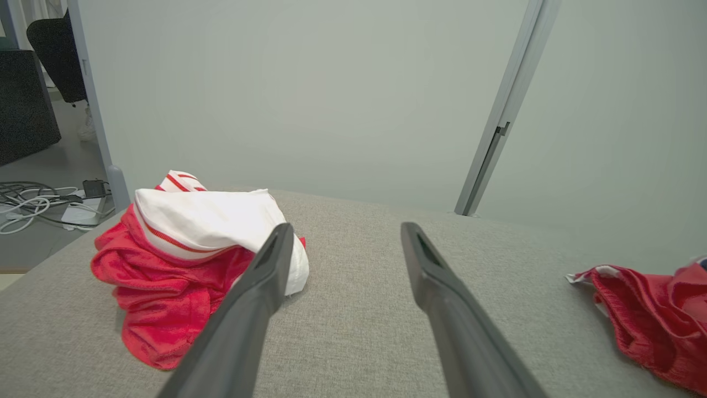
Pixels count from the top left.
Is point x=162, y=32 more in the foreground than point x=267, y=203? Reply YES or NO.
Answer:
NO
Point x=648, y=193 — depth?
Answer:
~71.9 cm
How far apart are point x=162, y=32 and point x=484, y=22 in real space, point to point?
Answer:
~68.2 cm
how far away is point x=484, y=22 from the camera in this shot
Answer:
~56.0 cm
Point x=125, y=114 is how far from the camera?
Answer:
~63.4 cm
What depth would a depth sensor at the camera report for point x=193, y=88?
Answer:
~61.0 cm
